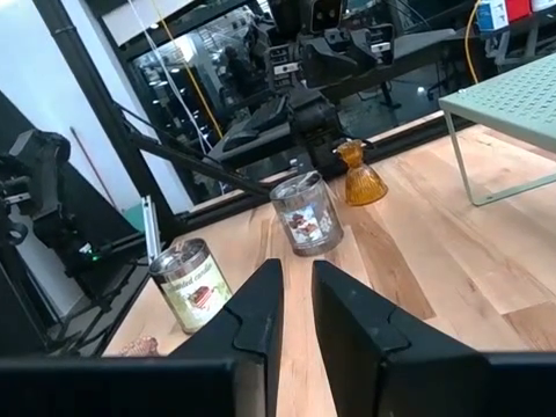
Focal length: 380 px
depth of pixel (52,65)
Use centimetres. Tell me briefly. Looking through the camera, pixel (52,65) is about 294.4 centimetres away.
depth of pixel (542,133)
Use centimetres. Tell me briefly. Looking through the camera, pixel (542,133) is about 25.1 centimetres away.
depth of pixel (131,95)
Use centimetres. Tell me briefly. Looking through the camera, pixel (131,95) is about 345.3 centimetres away.
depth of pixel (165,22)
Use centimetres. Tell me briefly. Looking through the camera, pixel (165,22) is about 330.4 centimetres away.
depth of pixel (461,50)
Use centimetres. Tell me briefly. Looking through the camera, pixel (461,50) is about 226.8 centimetres away.
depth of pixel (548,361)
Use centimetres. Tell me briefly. Looking through the camera, pixel (548,361) is about 3.6 centimetres away.
